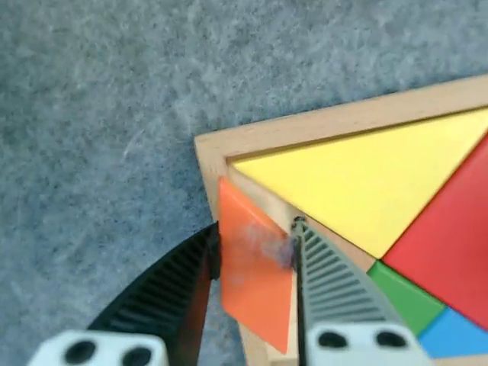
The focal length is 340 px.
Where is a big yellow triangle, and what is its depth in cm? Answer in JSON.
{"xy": [358, 179], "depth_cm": 12.7}
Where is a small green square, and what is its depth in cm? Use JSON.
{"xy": [408, 300], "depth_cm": 14.0}
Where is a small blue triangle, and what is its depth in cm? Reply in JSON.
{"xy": [457, 337], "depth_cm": 14.3}
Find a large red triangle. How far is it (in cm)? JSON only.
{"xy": [457, 237], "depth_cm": 13.0}
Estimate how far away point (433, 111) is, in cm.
12.0
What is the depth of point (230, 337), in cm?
16.2
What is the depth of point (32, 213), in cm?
15.1
